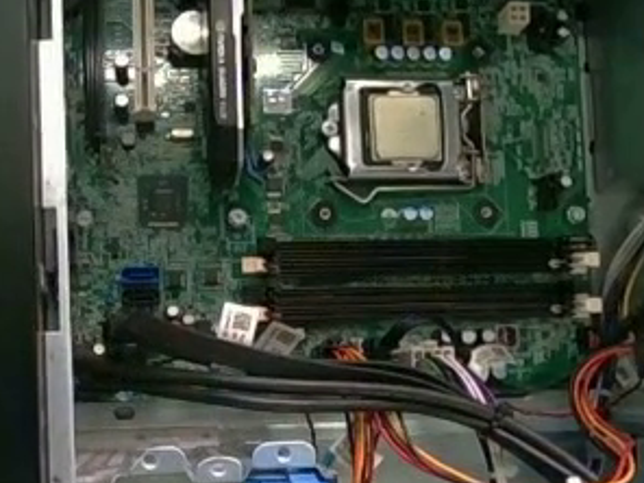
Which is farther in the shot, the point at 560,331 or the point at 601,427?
the point at 560,331

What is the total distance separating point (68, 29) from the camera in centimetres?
37.9

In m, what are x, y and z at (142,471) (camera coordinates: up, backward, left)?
(-0.061, -0.222, 0.048)

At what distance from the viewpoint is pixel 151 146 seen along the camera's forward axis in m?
0.378

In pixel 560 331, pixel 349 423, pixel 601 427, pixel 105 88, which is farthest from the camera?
pixel 560 331

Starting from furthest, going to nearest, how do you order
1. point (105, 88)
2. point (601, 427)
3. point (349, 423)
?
point (105, 88) → point (601, 427) → point (349, 423)

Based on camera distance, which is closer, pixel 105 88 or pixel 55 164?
pixel 55 164

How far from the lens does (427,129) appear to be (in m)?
0.400

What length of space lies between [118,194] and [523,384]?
0.652ft

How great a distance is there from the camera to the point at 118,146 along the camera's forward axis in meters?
0.375

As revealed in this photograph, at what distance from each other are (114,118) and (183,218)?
0.052 metres

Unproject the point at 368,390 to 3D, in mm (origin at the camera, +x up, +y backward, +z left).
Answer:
(-54, -310, -17)

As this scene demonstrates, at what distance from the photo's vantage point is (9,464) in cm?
20.0

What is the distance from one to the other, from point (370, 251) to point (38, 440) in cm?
20.9

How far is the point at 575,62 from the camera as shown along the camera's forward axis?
42.4cm

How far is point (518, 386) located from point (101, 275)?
19.2 cm

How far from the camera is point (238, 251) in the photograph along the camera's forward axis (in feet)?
1.237

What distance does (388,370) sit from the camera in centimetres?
32.1

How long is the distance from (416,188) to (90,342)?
0.159 meters

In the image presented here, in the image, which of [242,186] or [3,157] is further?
[242,186]

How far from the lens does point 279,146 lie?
0.388 metres

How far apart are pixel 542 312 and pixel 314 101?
140 millimetres

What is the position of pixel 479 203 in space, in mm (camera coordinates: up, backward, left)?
(16, -403, -71)
